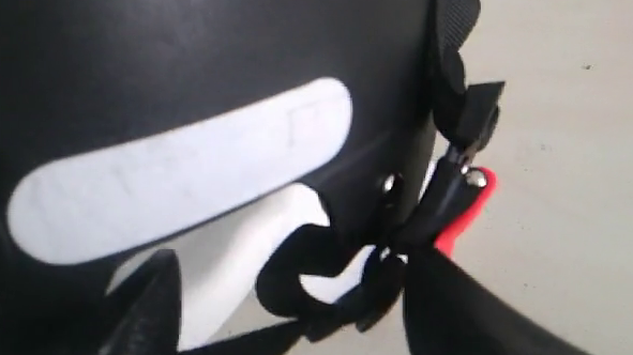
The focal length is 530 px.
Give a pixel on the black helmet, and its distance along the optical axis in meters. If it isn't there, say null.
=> (164, 14), 0.082 m
